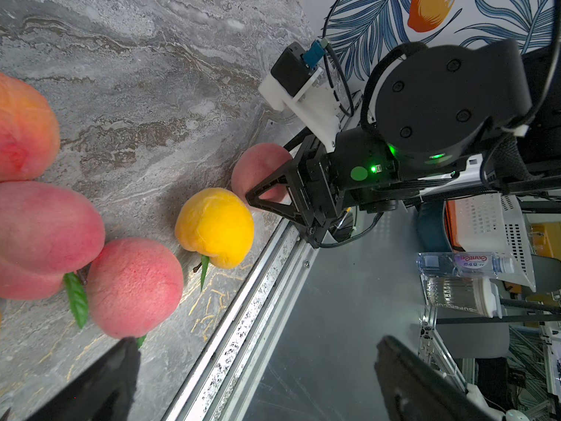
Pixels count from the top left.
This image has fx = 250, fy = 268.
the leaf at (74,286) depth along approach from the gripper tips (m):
0.073
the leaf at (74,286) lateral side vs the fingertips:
left
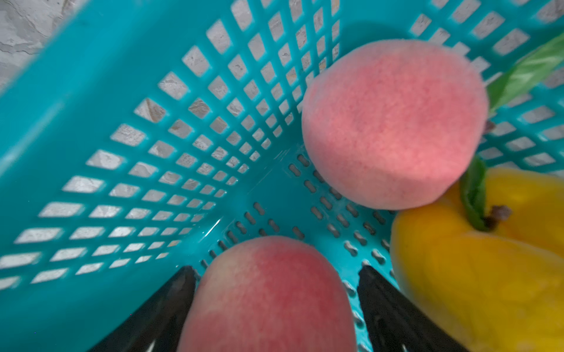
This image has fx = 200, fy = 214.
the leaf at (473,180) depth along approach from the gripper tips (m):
0.006
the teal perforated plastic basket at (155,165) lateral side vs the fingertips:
left
